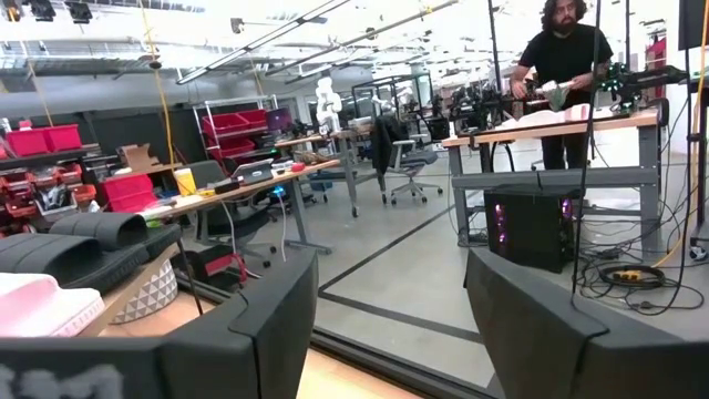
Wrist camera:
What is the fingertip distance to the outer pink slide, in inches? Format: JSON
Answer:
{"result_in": 11.0}
